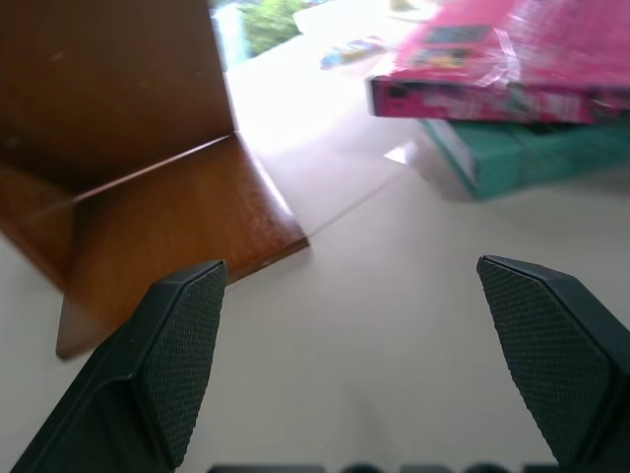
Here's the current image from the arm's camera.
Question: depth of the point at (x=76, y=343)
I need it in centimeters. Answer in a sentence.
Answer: The camera sees the point at (x=76, y=343) at a depth of 20.9 cm.

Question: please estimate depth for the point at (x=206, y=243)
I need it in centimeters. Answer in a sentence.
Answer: Relative to the camera, the point at (x=206, y=243) sits at a depth of 24.4 cm.

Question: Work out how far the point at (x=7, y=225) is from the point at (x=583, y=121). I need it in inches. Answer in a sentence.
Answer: As the crow flies, the point at (x=7, y=225) to the point at (x=583, y=121) is 12.8 in.

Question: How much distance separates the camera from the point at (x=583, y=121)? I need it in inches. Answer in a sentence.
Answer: From where the picture was taken, the point at (x=583, y=121) is about 8.1 in away.

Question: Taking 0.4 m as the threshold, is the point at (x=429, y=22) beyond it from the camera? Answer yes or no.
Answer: No

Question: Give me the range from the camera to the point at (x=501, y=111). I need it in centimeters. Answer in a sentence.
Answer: In camera coordinates, the point at (x=501, y=111) has a depth of 22.8 cm.

